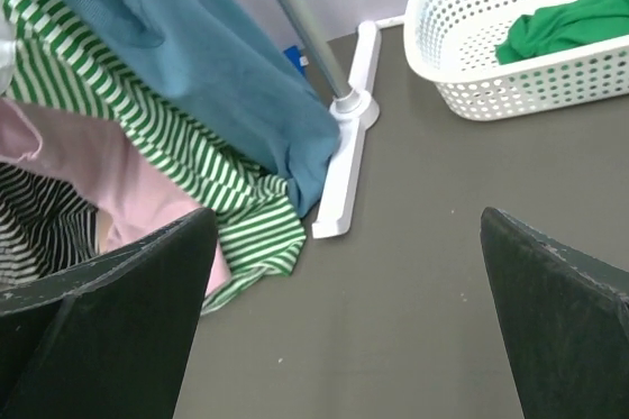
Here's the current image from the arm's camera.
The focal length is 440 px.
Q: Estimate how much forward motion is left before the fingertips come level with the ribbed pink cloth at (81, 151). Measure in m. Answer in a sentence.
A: For the fingertips to be even with the ribbed pink cloth, the arm must advance 0.222 m.
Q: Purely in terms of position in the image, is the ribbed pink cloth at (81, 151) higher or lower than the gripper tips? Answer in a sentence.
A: In the image, the ribbed pink cloth at (81, 151) appears higher than the gripper tips.
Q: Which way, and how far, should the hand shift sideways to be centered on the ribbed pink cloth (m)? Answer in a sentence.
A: The lateral offset of the ribbed pink cloth from the gripper fingertips is 0.289 m left.
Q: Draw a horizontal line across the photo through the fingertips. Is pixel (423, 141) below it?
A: No.
